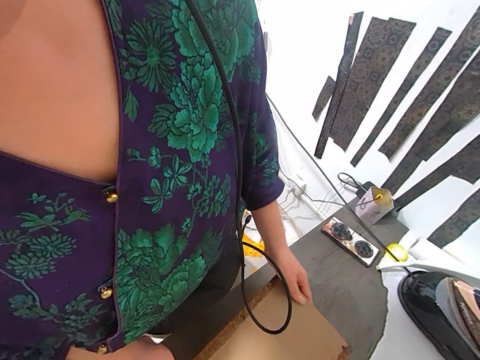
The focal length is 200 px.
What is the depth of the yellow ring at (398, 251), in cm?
62.8
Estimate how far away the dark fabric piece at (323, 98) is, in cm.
80.1
